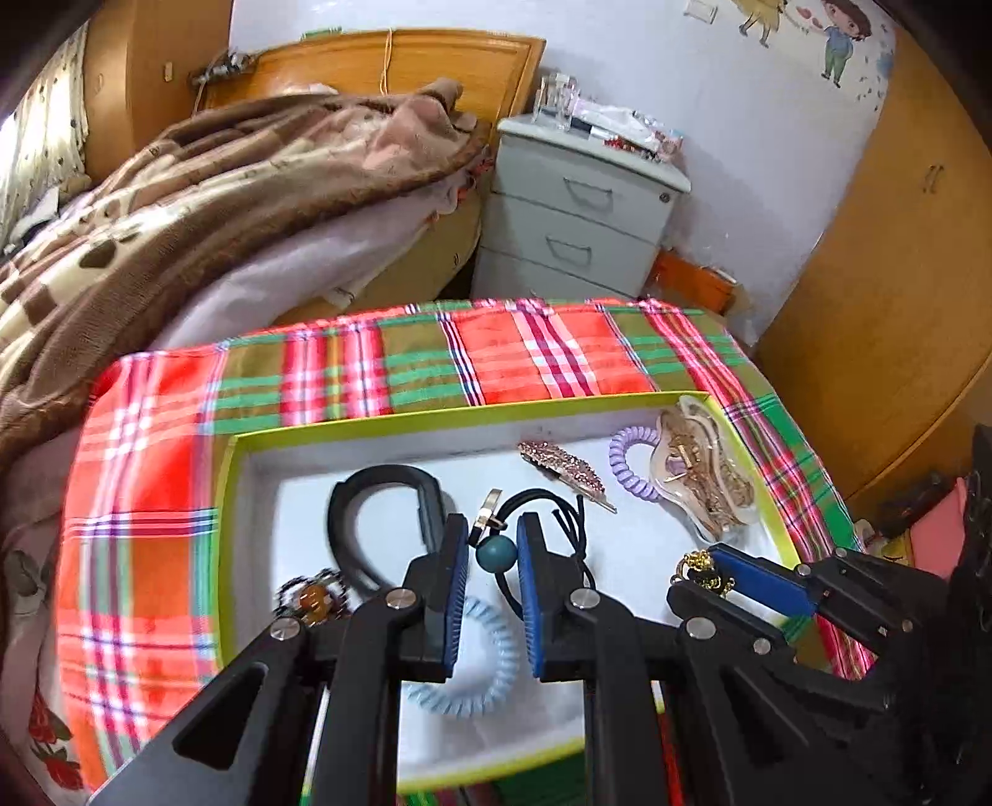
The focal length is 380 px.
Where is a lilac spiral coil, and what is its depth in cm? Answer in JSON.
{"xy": [635, 434], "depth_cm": 22.0}
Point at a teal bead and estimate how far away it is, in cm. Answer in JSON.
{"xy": [497, 552], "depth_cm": 12.2}
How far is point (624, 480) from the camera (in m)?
0.204
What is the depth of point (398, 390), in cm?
21.3
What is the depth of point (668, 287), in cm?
94.0
